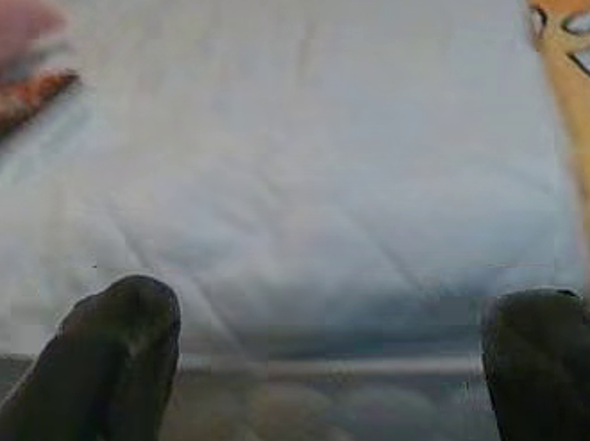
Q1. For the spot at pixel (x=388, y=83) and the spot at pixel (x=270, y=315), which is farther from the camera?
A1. spot at pixel (x=388, y=83)

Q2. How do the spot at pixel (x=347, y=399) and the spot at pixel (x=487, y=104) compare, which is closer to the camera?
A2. spot at pixel (x=347, y=399)

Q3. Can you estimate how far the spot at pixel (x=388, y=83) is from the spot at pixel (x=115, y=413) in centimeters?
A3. 59.2

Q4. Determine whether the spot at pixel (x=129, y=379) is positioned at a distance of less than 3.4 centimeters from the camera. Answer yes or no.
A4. no

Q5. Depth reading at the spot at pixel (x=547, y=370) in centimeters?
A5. 8.1

